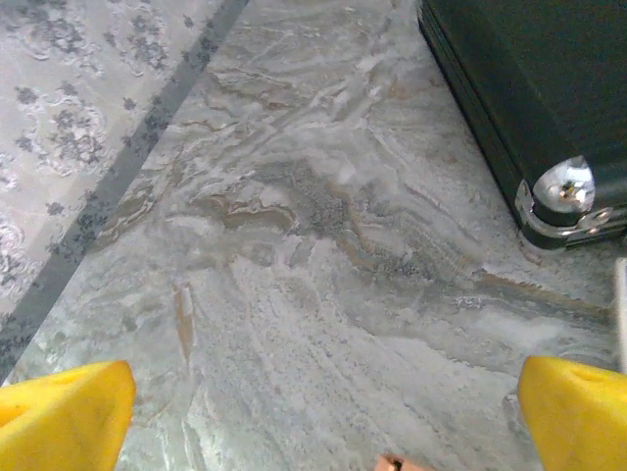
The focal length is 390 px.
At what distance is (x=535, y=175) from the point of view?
0.509 ft

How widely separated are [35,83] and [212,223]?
0.557ft

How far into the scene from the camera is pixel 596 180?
139 millimetres

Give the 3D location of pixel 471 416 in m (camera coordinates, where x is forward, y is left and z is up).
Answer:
(0.171, -0.069, -0.081)

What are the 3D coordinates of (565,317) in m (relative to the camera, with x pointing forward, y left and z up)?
(0.178, -0.116, -0.038)

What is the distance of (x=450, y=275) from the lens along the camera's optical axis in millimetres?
203

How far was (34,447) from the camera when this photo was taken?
2.51 inches

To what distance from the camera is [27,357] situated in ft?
0.856

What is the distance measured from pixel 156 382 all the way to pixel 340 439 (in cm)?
11.4

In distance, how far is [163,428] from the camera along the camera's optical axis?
0.687ft

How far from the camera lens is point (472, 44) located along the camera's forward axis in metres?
0.195

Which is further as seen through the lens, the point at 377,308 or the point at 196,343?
the point at 196,343

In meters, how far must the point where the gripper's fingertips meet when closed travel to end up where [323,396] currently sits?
0.110

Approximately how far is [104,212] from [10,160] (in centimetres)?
7.2

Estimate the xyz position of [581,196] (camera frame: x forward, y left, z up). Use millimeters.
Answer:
(143, -99, 15)

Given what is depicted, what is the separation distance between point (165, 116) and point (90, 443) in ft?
1.094

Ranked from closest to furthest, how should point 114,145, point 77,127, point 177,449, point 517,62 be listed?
point 517,62
point 177,449
point 77,127
point 114,145

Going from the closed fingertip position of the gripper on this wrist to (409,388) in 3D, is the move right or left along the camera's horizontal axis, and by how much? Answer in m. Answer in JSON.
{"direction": "right", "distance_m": 0.042}

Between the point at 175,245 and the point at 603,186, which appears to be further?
the point at 175,245

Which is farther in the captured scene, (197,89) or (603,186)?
(197,89)

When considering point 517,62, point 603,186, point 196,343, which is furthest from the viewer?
point 196,343

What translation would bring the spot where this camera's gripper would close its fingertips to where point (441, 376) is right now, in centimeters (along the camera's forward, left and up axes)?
(8.9, -5.7, -3.1)

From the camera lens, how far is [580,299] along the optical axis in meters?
0.180

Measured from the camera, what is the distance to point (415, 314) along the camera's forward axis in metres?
0.199

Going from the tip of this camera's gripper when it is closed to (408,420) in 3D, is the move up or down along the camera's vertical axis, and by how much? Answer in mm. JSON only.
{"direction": "down", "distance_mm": 50}

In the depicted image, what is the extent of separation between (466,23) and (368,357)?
0.181 m

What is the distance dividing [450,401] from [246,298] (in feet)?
0.410
